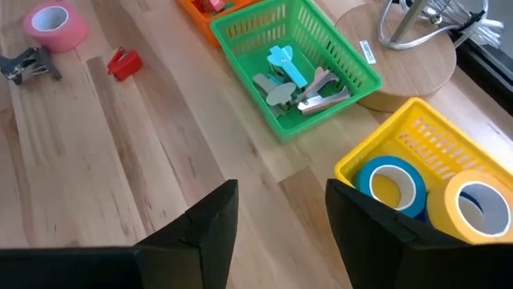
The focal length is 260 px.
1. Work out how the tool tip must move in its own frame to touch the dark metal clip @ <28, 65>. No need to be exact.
left: 29 cm / up: 4 cm / forward: 22 cm
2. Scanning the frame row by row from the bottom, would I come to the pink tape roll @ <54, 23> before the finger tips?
no
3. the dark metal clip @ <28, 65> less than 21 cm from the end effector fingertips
no
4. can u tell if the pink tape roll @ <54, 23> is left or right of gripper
left
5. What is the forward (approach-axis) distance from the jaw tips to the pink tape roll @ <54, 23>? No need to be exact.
26 cm
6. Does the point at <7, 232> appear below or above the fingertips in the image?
below
